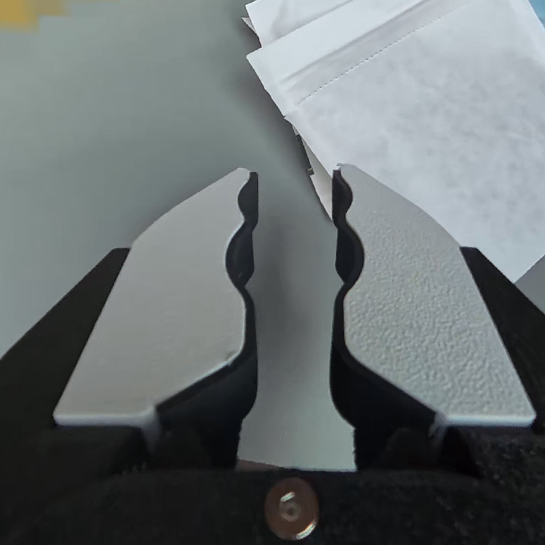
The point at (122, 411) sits 2.7 inches from the camera.
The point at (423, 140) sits 7.4 inches from the camera.
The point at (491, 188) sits 7.7 inches from the camera.
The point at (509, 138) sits 7.7 inches from the camera.
